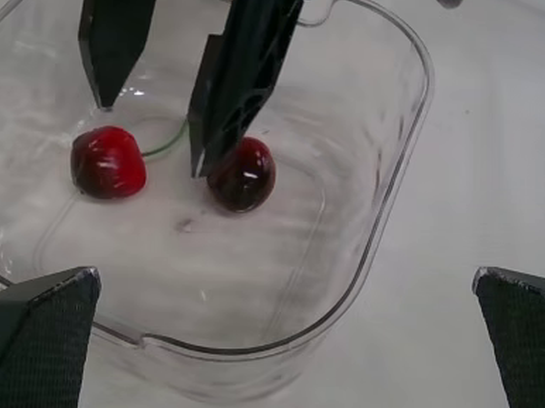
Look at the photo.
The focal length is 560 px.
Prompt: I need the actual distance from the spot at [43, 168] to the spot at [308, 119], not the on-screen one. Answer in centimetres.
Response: 13.2 cm

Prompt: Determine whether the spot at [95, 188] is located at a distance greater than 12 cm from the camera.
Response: yes

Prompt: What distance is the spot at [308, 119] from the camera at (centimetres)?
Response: 29.0 cm

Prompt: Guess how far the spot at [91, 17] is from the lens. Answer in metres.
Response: 0.208 m

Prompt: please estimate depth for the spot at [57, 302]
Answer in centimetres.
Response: 8.0 cm

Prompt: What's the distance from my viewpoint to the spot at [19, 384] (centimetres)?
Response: 6.4 cm

